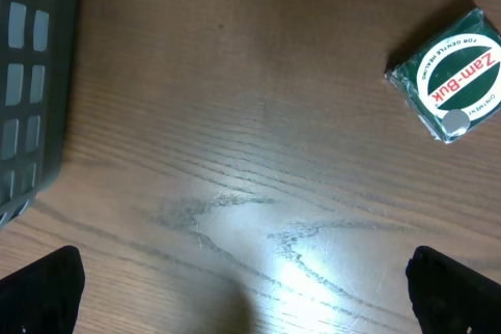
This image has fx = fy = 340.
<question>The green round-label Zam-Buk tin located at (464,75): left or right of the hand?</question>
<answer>From what I can see, right.</answer>
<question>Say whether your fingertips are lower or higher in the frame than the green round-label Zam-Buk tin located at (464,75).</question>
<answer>The fingertips are lower in the frame.</answer>
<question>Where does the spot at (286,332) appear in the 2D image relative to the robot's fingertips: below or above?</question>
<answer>The spot at (286,332) appears below the robot's fingertips in the 2D image.</answer>
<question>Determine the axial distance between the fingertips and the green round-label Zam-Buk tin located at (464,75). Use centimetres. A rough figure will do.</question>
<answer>Roughly 14 cm.</answer>
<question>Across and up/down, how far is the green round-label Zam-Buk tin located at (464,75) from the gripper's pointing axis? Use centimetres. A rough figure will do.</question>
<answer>You'd move 14 cm to the right and 2 cm up.</answer>
